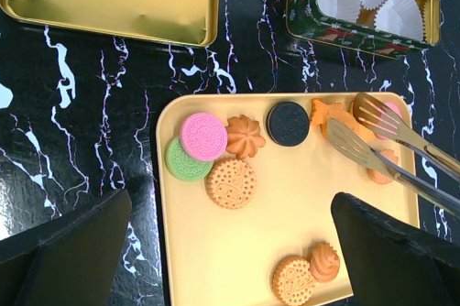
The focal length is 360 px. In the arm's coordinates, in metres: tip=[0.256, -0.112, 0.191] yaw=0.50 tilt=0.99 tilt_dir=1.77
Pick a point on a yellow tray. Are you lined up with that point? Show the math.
Yellow tray: pixel (225, 253)
Spot straight below the gripper: (149, 185)
Gap right in the image ~ 0.073 m
Gap up in the image ~ -0.064 m
Image right, in the arm's axes = (cos(yaw), sin(yaw)) = (cos(0.50), sin(0.50)) = (0.878, 0.479)
Image up, in the arm's axes = (-sin(yaw), cos(yaw)) = (-0.479, 0.878)
Move = gap right * image right + gap up * image up = 0.073 * (0.878, 0.479) + (-0.064) * (-0.479, 0.878) = (0.095, -0.021) m
Goal = tip + move = (0.256, -0.112) + (0.095, -0.021) = (0.351, -0.133) m
Distance to move = sqrt(0.095**2 + (-0.021)**2) = 0.097 m
Lined up (within 0.02 m)? 0.097 >= 0.02, so no
